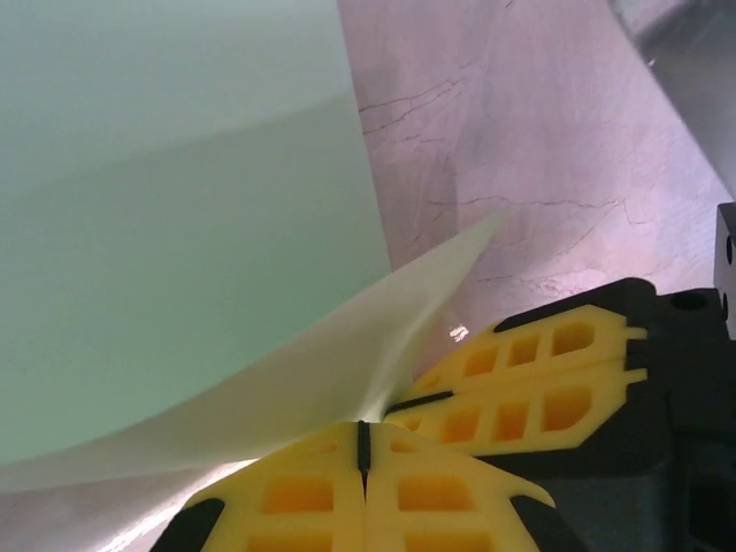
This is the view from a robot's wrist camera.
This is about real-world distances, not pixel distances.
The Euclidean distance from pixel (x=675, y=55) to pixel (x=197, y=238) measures eighteen centimetres.
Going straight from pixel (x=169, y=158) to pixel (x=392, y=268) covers six centimetres.
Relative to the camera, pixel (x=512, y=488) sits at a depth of six centimetres.
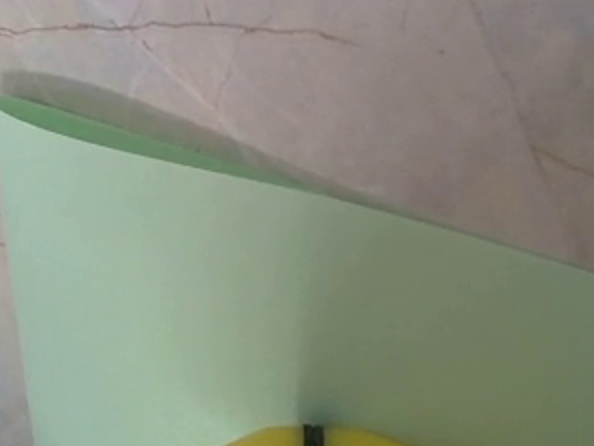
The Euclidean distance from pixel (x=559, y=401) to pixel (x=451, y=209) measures two centimetres.
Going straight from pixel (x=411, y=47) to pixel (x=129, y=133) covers four centimetres.
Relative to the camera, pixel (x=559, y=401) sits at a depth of seven centimetres.
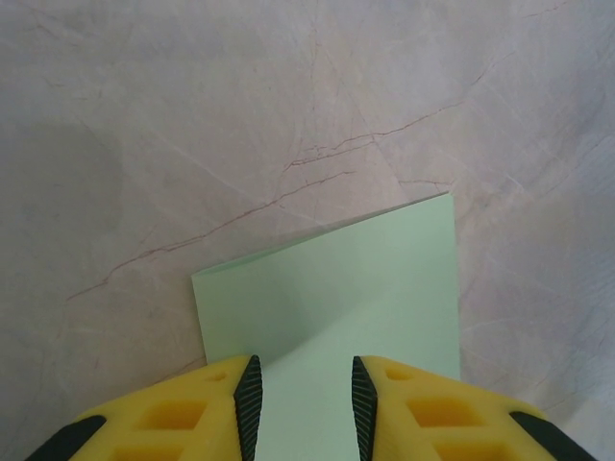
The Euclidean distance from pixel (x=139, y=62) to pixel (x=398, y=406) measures eight centimetres.
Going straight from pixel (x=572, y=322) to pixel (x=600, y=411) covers ten centimetres.
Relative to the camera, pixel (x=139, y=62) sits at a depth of seven centimetres.
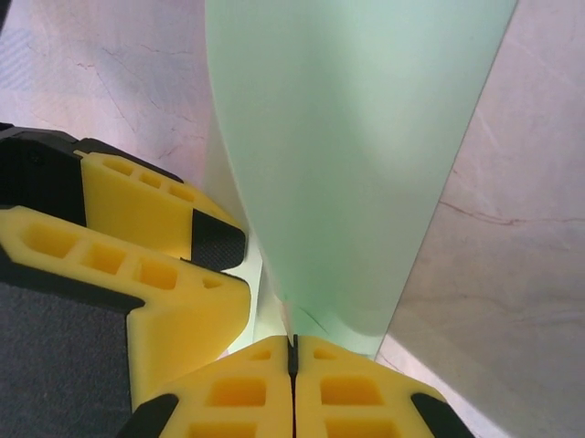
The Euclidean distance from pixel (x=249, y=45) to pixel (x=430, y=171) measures eight centimetres.
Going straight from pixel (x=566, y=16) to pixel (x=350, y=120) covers five centimetres.
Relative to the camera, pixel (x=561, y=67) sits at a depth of seven centimetres.
